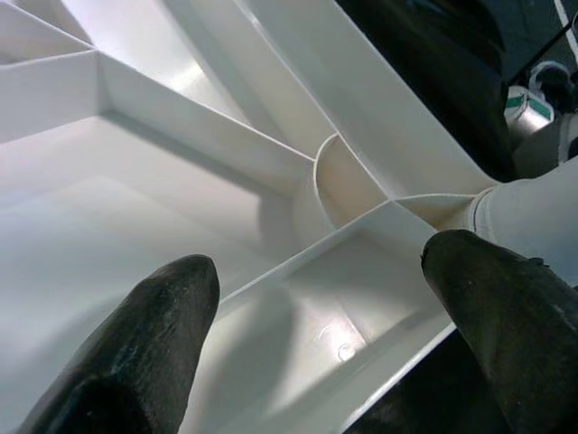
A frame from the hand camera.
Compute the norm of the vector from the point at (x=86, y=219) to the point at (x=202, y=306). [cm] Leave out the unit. 8.0
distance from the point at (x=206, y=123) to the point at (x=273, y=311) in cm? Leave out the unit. 8.5
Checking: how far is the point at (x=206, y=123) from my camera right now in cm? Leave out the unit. 16.0
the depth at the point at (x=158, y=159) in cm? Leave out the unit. 16.4
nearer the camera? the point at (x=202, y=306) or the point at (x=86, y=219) point at (x=202, y=306)
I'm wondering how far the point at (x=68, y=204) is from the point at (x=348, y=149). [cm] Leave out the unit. 11.8
